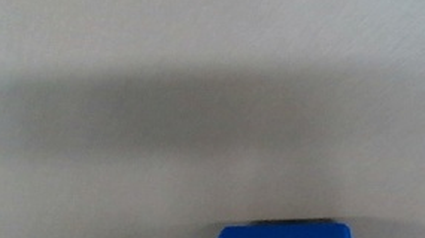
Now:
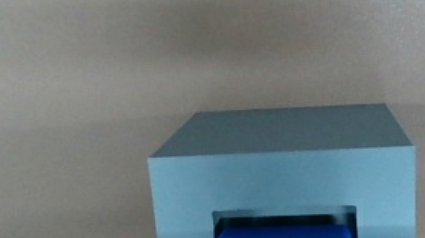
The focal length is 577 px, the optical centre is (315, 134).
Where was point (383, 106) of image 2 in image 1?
out of view
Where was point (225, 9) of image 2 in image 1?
out of view
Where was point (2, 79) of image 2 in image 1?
out of view
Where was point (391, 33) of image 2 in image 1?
out of view
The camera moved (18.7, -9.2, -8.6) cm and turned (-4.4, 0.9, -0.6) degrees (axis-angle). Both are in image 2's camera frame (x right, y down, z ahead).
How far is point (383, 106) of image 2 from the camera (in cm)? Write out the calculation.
Same point in image 1: out of view, so can't triangulate
Depth ~ 26.6 cm
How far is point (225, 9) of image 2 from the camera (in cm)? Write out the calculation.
Same point in image 1: out of view, so can't triangulate
Depth ~ 26.2 cm
